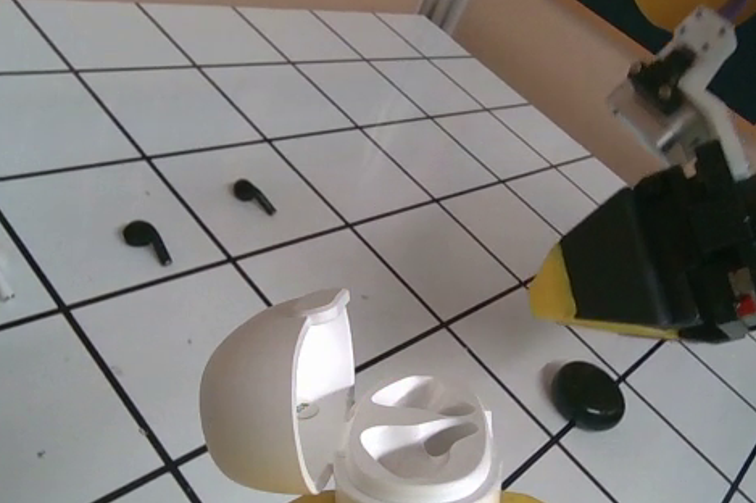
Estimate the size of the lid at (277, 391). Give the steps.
Actual span: about 2.7 cm
Opposite edges: (277, 307), (277, 490)
Span in the image = 490 - 307 = 183 px
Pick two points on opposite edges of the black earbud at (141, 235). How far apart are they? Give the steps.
Actual span: about 2.7 cm
Opposite edges: (126, 226), (166, 250)
Span in the image = sqrt((166 - 126)^2 + (250 - 226)^2) = 47 px
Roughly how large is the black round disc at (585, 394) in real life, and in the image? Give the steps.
Actual span: about 4.9 cm
Opposite edges: (560, 369), (616, 425)
Span in the image = sqrt((616 - 560)^2 + (425 - 369)^2) = 79 px
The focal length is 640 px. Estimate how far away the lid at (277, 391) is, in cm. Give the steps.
Depth = focal length * actual span / span in the image = 640 * 2.7 / 183 = 9.4 cm
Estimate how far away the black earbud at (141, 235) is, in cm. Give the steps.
Depth = focal length * actual span / span in the image = 640 * 2.7 / 47 = 36.8 cm
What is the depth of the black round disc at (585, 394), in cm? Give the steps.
Depth = focal length * actual span / span in the image = 640 * 4.9 / 79 = 39.7 cm
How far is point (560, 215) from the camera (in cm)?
59.4
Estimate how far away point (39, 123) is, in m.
0.40
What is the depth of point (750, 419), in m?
0.49
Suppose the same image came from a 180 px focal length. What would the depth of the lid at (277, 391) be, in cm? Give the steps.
Depth = focal length * actual span / span in the image = 180 * 2.7 / 183 = 2.7 cm
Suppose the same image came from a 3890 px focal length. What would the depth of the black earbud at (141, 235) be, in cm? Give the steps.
Depth = focal length * actual span / span in the image = 3890 * 2.7 / 47 = 223.5 cm
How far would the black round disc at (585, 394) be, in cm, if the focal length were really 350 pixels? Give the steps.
Depth = focal length * actual span / span in the image = 350 * 4.9 / 79 = 21.7 cm
